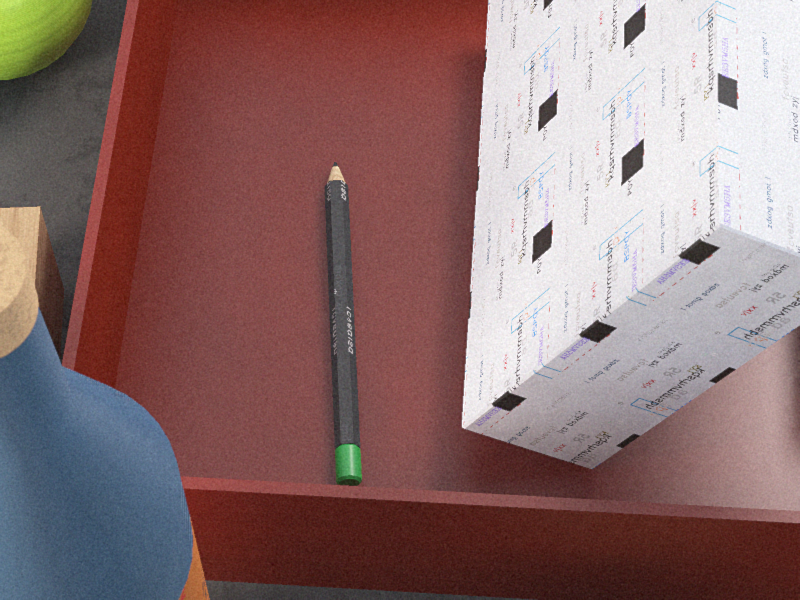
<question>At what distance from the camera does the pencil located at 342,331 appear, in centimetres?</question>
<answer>80.4</answer>
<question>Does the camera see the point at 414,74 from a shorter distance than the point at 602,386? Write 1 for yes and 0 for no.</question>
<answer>0</answer>
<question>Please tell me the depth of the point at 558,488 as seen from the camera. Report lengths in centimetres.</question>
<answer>77.7</answer>
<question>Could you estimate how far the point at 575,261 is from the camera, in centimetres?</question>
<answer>71.8</answer>
